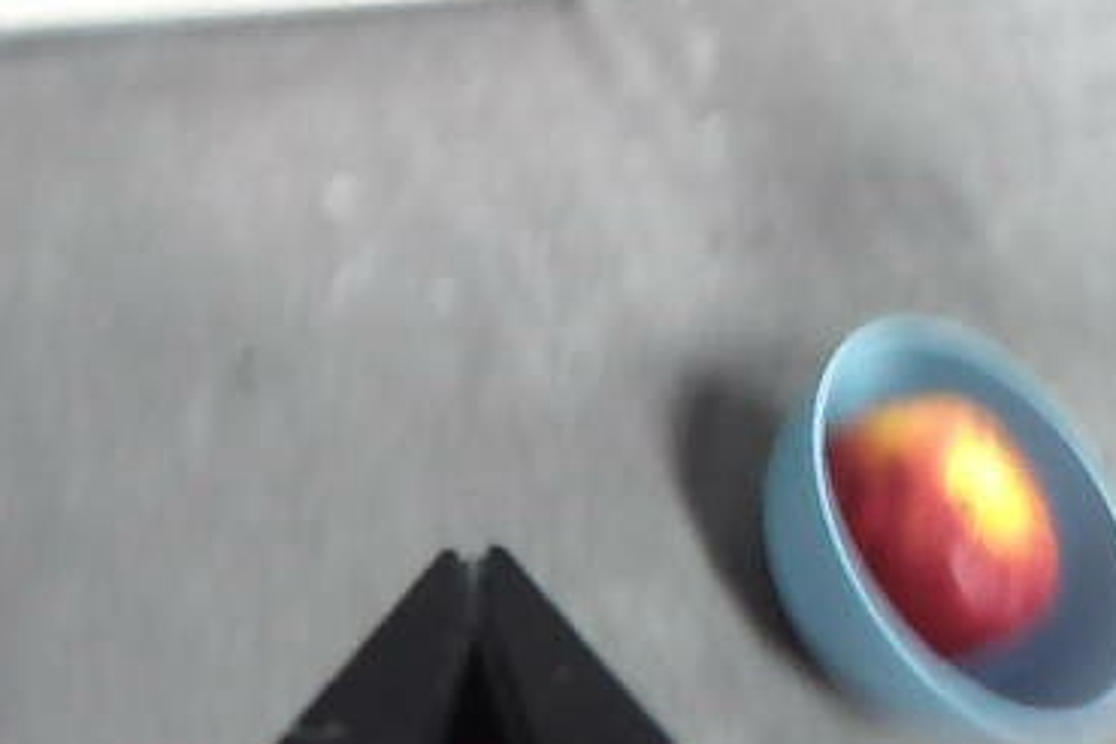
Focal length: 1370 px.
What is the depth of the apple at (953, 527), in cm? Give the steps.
Physical span ≈ 7.2 cm
Edge pixels: (892, 404), (1011, 642)
Apparent span = √((1011 − 892)² + (642 − 404)²) = 266 px
Distance = focal length × physical span / apparent span = 1370 × 7.2 / 266 = 37.1 cm
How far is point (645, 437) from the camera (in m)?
0.435
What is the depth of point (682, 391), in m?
0.453
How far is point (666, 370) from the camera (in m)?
0.455
